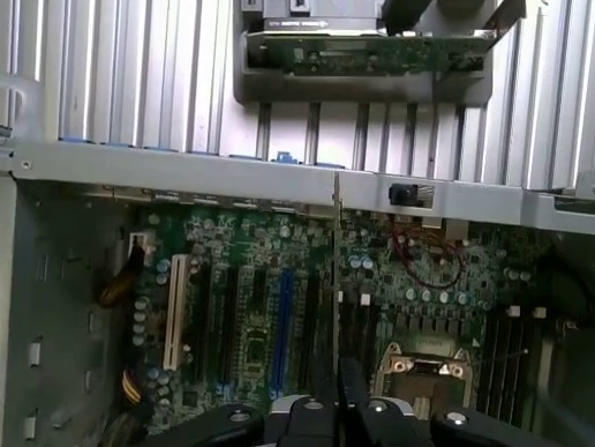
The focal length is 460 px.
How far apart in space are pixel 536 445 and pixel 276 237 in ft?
0.898

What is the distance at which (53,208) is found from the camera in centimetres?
23.3

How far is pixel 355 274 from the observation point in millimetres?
353

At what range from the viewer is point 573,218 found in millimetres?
220

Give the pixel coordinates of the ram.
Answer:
(337, 303)

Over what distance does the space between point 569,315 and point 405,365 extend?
12.6 cm

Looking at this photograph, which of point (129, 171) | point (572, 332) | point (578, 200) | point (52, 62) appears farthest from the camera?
point (52, 62)

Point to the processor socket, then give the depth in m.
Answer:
(426, 369), 0.357 m

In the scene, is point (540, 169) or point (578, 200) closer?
point (578, 200)

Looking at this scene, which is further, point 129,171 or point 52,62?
point 52,62

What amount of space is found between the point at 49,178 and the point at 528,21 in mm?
379

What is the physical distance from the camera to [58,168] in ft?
0.642

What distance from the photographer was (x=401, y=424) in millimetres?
98

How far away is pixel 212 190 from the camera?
198 mm

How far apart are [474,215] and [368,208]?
0.157 ft

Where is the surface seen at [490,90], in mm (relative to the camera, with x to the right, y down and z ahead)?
(157, -108, 371)

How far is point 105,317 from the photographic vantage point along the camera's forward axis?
0.316m

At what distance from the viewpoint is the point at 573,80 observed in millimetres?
379

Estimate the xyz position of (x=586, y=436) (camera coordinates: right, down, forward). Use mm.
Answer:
(200, 147, 305)

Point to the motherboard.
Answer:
[276, 293]
